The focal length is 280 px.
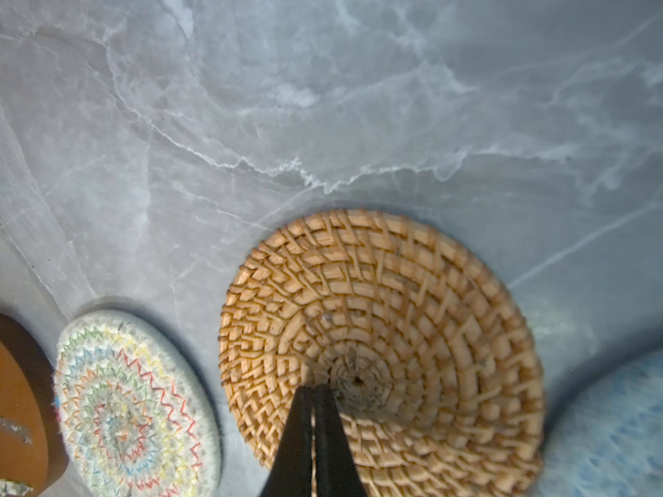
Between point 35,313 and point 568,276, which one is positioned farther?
point 35,313

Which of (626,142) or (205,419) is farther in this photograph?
(205,419)

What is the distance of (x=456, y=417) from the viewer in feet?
0.28

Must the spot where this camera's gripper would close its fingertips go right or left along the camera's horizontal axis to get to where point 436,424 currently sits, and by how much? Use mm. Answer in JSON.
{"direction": "right", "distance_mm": 38}

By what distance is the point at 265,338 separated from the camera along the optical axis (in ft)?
0.33

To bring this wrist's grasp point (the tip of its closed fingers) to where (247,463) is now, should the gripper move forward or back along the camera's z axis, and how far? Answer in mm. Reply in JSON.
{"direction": "forward", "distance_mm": 24}

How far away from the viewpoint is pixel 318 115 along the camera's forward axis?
88 millimetres

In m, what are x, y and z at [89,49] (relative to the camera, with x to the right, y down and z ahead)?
(-0.101, -0.078, 0.109)

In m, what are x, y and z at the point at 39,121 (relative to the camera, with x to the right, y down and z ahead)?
(-0.140, -0.057, 0.124)

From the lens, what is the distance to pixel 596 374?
0.257 ft

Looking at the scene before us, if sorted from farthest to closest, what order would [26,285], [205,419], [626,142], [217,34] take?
[26,285]
[205,419]
[217,34]
[626,142]

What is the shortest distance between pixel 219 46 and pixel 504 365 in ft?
0.42

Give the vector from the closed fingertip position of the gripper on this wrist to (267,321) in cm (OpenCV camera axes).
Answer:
(-1.7, -2.4, 0.4)

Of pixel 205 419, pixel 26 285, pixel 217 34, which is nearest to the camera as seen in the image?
pixel 217 34

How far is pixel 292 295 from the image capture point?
0.10m

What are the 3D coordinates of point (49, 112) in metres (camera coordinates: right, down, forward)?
(-0.131, -0.060, 0.121)

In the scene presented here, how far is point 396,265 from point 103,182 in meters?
0.13

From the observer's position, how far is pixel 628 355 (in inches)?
2.99

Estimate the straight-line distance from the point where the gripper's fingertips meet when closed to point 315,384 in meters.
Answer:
0.005

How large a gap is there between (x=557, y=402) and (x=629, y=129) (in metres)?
0.07

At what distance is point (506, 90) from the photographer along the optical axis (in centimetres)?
7.4

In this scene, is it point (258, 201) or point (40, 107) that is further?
point (40, 107)

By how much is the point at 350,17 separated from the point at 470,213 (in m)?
0.06

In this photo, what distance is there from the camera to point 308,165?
0.301ft

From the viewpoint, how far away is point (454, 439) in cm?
8.7

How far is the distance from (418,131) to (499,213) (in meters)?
0.03

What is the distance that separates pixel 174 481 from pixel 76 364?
0.07m
